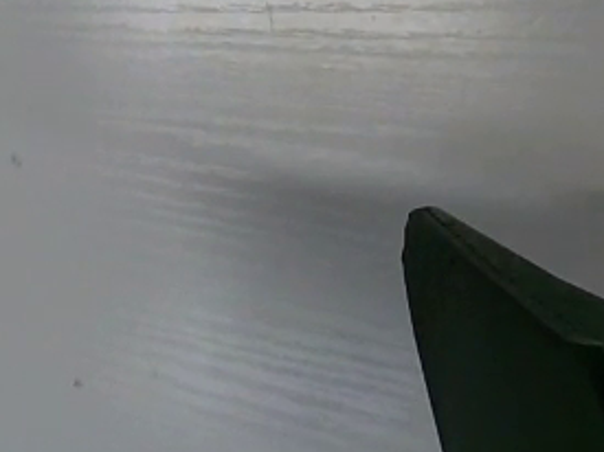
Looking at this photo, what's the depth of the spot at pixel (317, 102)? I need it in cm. Approximately 19.0 cm.
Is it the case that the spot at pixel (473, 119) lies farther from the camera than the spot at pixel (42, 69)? Nope.
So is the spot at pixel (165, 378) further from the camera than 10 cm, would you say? Yep.
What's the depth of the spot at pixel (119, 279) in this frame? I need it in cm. Approximately 22.0 cm.
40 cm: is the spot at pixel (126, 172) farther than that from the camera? Nope.
